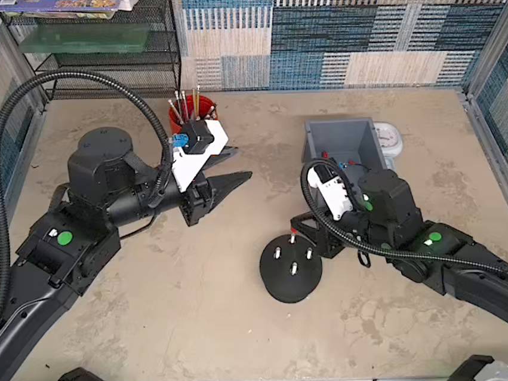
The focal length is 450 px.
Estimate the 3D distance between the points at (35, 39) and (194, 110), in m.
0.39
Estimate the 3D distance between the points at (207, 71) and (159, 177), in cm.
70.4
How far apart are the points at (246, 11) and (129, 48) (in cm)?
30.2
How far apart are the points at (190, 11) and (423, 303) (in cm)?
80.9
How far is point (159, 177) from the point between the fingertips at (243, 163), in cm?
12.5
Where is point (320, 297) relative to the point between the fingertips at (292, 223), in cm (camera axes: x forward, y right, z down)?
8.5, 6.5, 16.0
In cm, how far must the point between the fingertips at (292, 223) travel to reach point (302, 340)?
22.8
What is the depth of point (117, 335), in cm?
84.2
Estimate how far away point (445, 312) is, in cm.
86.5
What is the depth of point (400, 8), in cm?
108.4
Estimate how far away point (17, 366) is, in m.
0.44
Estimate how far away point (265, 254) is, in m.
0.86
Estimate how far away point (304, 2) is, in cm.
106.7
